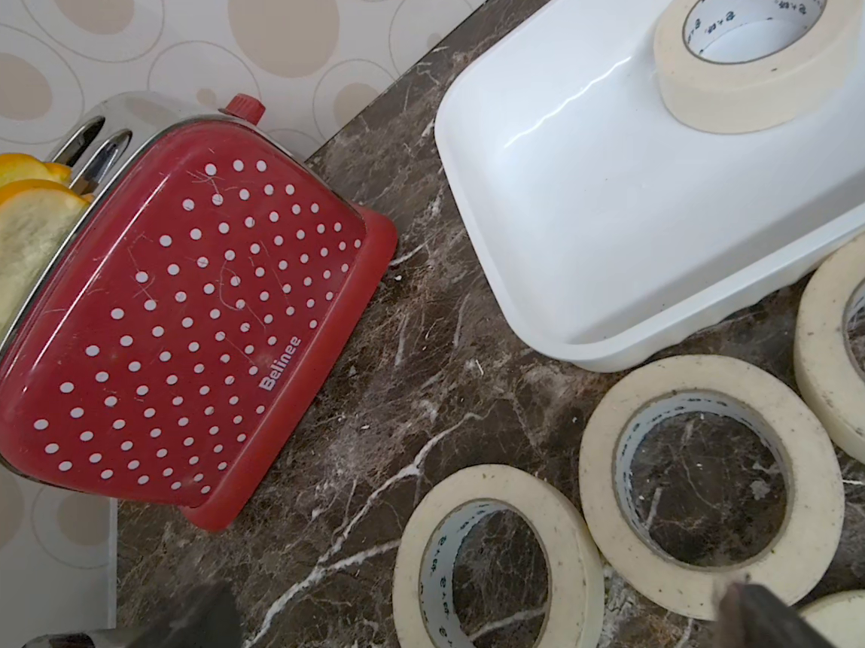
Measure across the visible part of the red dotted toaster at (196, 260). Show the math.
Physical size ≈ 24.1 cm
Edges: (84, 491), (259, 132)
Apparent size = √((259 − 84)² + (491 − 132)²) = 399 px
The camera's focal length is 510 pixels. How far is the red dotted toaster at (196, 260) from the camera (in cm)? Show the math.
Depth = focal length × physical size ÷ apparent size = 510 × 24.1 ÷ 399 = 30.8 cm
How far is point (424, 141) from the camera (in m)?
0.487
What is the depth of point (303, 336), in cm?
39.0
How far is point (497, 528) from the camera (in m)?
0.316
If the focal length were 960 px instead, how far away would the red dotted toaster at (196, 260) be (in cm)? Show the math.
Depth = focal length × physical size ÷ apparent size = 960 × 24.1 ÷ 399 = 58.0 cm
